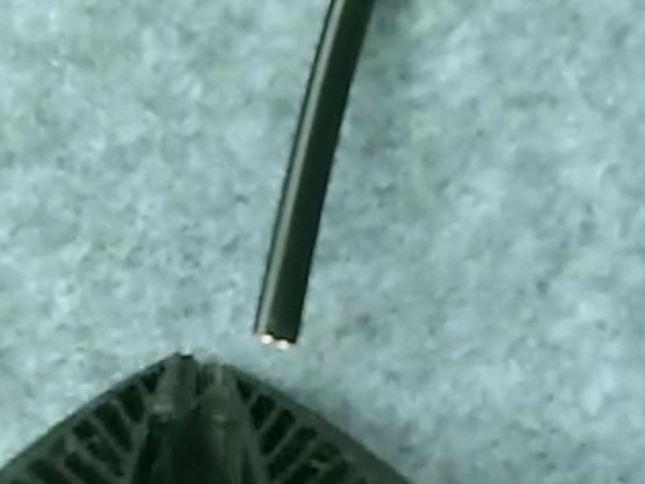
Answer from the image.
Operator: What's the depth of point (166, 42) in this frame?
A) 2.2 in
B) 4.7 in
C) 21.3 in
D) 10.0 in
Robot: B
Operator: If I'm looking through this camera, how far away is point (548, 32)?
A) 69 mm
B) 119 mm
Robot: B
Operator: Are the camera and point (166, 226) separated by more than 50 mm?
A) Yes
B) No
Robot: A
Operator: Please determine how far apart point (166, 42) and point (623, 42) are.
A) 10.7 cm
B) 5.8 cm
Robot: B
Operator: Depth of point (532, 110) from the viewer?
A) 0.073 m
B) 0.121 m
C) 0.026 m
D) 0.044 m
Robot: B
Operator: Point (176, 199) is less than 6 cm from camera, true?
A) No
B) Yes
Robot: A
